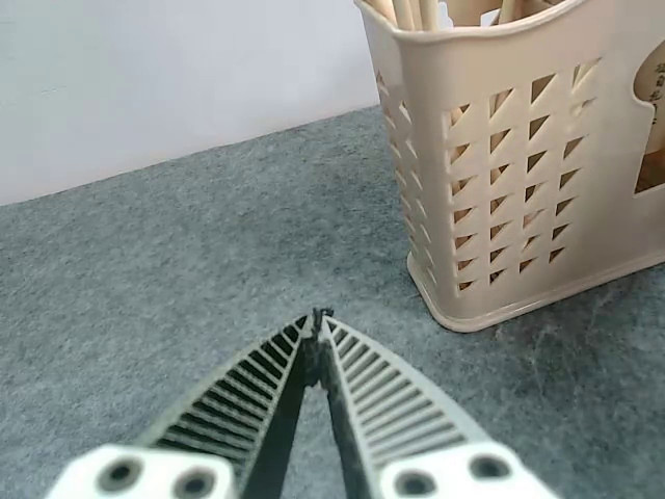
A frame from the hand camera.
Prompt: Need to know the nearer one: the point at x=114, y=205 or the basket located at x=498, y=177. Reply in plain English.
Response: The basket located at x=498, y=177, I think.

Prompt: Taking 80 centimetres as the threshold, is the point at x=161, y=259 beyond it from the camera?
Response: no

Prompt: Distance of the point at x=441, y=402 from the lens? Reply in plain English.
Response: 9.1 centimetres from the camera.

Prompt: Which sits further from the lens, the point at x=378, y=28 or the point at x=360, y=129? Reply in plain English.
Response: The point at x=360, y=129, by depth.

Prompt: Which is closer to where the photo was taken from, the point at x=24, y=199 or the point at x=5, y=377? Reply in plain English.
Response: The closer one is the point at x=5, y=377.

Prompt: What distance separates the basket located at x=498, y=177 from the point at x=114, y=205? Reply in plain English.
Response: About 36.7 centimetres apart.

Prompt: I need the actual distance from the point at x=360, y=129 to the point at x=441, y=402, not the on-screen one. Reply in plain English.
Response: My estimate is 36.7 centimetres.

